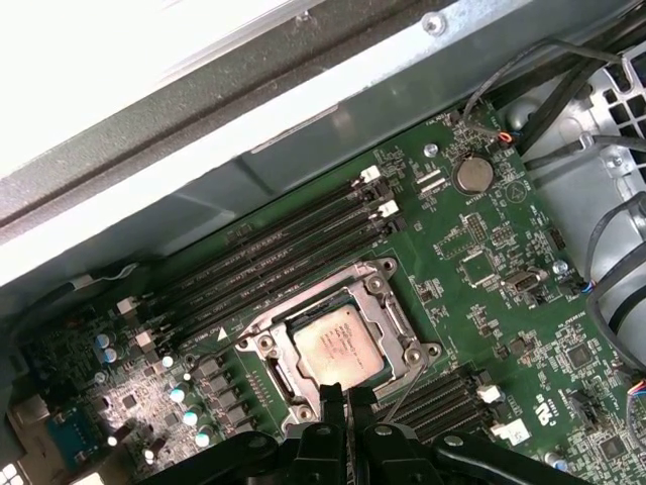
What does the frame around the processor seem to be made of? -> It seems to be made of metal.
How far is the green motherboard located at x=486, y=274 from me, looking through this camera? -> about 0.229 m
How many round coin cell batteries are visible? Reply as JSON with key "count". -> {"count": 1}
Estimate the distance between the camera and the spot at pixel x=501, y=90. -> about 0.240 m
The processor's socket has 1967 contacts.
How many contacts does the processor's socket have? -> 1967 contacts
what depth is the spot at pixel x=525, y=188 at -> about 0.228 m
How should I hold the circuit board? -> By its edges, while grounded.
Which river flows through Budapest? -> The Danube
